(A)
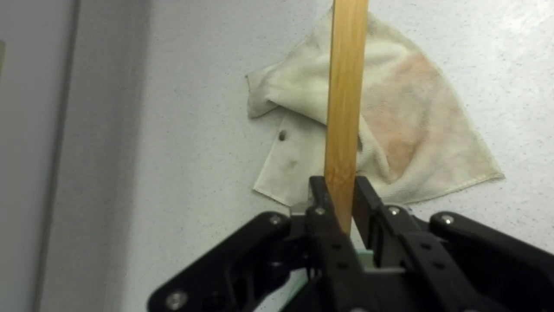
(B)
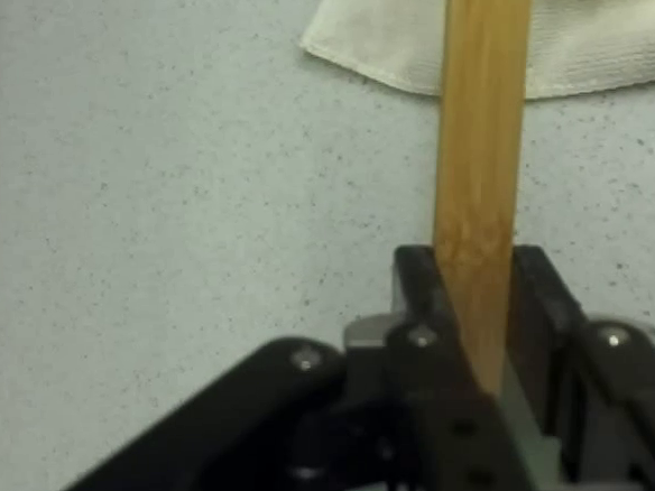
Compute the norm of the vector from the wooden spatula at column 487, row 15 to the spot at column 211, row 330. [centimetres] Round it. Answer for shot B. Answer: 26 centimeters
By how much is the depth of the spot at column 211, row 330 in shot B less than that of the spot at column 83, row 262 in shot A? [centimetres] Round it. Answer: 9 centimeters
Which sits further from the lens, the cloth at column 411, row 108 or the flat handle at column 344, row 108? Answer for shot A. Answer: the cloth
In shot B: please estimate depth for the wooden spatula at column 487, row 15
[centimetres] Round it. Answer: 15 centimeters
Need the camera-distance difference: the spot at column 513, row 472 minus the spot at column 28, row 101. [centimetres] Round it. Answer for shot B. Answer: -36 centimeters
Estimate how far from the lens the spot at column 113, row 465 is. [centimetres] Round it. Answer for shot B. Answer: 10 centimeters
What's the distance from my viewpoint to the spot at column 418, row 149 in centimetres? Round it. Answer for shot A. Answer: 34 centimeters
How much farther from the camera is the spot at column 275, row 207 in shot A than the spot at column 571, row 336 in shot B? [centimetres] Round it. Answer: 28 centimeters
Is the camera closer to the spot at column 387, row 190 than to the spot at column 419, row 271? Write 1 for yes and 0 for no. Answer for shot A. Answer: 0
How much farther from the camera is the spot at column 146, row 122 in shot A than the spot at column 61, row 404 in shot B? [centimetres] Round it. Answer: 10 centimeters
